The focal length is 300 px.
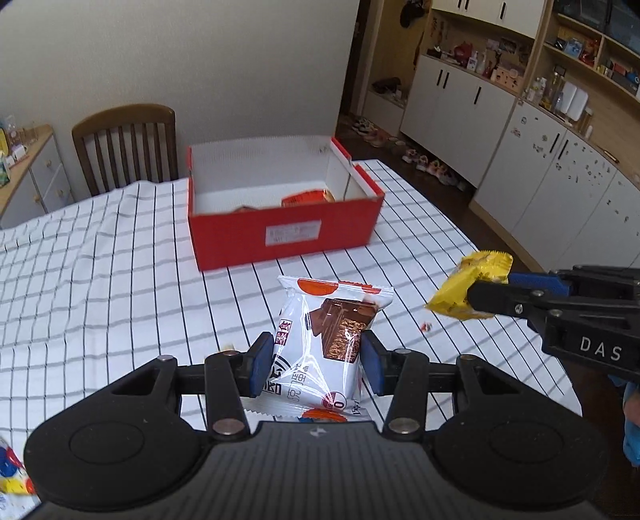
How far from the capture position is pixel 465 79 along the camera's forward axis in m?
1.72

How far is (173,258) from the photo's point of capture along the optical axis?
1.406 feet

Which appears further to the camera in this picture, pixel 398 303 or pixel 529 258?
pixel 529 258

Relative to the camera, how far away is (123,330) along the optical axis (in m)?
0.33

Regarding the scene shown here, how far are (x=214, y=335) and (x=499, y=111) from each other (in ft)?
7.17

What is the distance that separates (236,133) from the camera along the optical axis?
3.868 feet

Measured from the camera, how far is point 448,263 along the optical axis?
506 millimetres

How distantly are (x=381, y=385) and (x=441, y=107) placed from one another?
8.296 ft

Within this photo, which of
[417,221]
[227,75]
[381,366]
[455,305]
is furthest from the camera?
[227,75]

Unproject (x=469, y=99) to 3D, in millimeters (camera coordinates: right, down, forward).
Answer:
(1136, -1244, 1757)

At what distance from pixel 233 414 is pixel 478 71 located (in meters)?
2.79

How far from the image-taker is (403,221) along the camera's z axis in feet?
1.87

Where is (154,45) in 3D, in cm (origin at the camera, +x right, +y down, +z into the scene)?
(-58.4, -79.6, 73.5)

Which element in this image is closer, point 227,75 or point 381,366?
point 381,366

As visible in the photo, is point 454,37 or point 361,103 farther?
point 361,103

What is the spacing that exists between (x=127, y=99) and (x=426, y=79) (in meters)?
2.24

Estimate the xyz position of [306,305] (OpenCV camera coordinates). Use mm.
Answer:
(-5, 20, 159)

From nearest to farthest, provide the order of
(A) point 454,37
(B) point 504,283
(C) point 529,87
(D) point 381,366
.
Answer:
(D) point 381,366 → (B) point 504,283 → (C) point 529,87 → (A) point 454,37

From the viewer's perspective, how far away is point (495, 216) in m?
1.89

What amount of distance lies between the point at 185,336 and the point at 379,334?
25.5cm

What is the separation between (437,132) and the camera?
2.16m

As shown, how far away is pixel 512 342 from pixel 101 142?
1.40 metres

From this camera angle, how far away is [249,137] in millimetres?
1219
